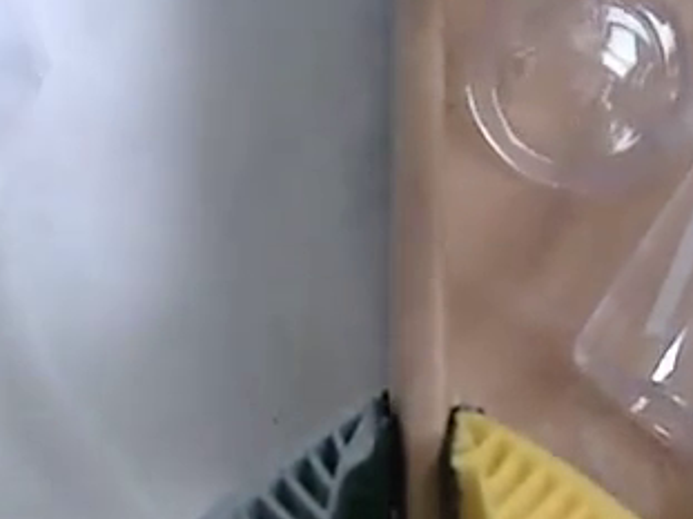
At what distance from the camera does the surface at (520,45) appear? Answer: 16.1 cm
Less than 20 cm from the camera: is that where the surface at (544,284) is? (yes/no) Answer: yes
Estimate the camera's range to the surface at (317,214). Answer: 17.0 cm
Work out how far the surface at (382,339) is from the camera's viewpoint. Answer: 16.6 cm
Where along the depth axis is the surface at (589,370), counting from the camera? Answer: 15.5 cm
